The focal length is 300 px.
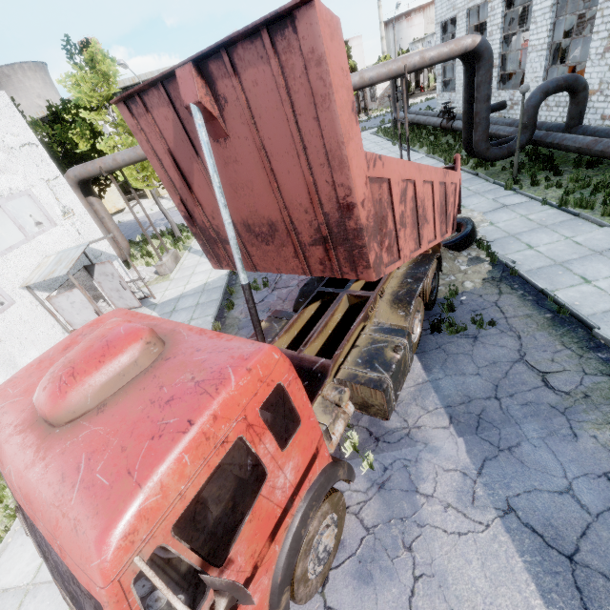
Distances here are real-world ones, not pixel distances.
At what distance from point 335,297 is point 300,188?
3563 mm

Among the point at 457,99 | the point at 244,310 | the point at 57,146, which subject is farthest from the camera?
the point at 457,99

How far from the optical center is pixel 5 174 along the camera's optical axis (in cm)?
952

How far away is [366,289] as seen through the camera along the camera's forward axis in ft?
24.2

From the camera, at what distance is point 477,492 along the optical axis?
449cm

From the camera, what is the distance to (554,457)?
459 cm

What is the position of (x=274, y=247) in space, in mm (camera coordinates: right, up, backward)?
(-443, 824, -4359)

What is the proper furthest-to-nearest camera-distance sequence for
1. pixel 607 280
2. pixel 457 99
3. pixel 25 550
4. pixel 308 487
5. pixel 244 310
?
pixel 457 99 > pixel 244 310 > pixel 607 280 > pixel 25 550 > pixel 308 487

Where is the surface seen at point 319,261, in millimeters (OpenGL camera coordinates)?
(199, 583, -4102)

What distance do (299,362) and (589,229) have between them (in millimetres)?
9594

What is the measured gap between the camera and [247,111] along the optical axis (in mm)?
3109

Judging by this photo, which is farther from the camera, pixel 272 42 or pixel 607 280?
pixel 607 280

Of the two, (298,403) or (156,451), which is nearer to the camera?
(156,451)

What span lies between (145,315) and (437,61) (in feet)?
44.0

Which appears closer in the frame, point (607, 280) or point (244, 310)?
point (607, 280)

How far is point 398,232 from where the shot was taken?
14.3ft

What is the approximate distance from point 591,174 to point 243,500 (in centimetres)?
1575

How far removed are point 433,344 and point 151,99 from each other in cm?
670

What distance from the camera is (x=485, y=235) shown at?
993 cm

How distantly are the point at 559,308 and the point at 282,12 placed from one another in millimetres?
7476

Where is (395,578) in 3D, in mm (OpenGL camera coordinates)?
(1177, -3569, -3986)

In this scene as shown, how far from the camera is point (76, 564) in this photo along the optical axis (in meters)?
1.74

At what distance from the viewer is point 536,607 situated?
3471 mm
